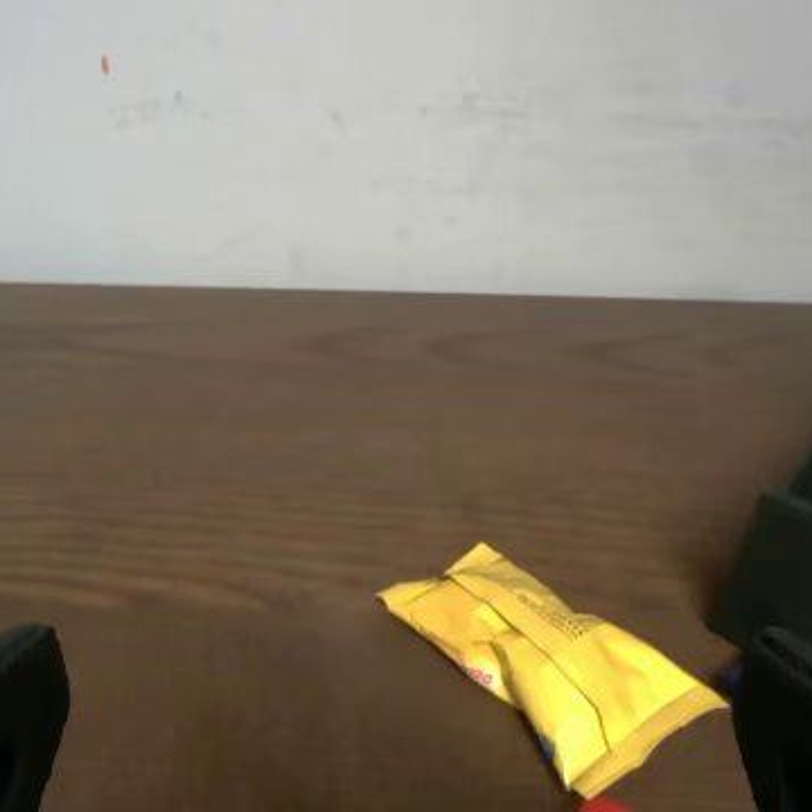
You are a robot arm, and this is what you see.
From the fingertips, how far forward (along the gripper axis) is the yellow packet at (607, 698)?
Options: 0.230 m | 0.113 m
0.113 m
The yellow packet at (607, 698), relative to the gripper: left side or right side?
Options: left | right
right
